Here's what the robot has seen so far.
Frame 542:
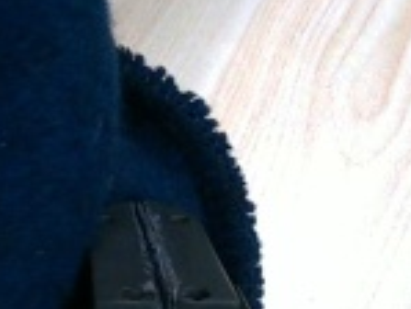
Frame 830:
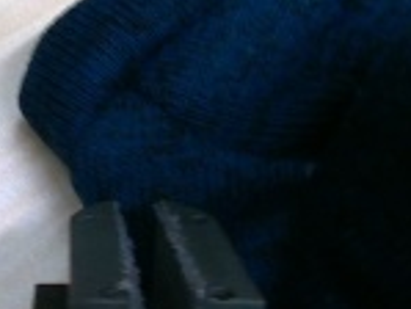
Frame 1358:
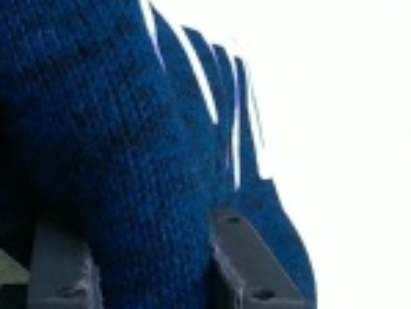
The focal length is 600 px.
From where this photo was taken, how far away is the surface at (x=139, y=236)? I'd say 8.5 centimetres.
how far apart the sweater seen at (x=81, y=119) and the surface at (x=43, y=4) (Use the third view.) It comes to 1.7 centimetres.
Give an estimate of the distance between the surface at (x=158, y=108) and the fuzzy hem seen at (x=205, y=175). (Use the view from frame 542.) Around 1.5 centimetres.
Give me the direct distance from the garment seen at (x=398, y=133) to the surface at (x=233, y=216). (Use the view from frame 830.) That's roughly 2.9 centimetres.
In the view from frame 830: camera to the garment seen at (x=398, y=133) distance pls Its depth is about 9.1 centimetres.
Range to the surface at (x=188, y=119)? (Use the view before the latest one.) Depth: 11.1 centimetres.
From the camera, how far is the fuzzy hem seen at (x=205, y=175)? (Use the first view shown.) Maybe 10.8 centimetres.
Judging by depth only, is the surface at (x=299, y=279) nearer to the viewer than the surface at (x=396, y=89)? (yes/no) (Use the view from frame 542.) Yes.
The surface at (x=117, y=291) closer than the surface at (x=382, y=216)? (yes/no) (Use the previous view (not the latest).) Yes.
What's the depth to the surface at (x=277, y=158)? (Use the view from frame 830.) Maybe 11.2 centimetres.
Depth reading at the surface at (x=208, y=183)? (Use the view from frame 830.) Looks like 10.4 centimetres.
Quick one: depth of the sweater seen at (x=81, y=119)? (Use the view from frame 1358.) 8.5 centimetres.
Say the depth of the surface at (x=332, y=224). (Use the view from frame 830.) Its depth is about 9.9 centimetres.
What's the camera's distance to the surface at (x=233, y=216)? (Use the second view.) Roughly 10.5 centimetres.
